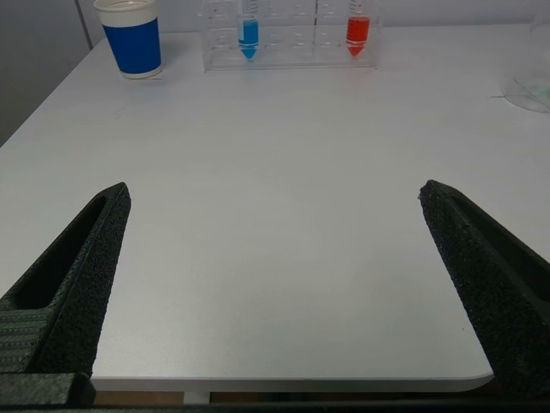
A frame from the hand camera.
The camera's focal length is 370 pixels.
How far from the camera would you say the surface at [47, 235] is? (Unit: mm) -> 283
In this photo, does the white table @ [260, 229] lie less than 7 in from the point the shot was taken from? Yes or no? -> no
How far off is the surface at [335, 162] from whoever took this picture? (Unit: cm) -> 35.0
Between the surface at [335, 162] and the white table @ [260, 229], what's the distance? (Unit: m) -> 0.109
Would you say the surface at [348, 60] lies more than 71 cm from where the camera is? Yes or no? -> no
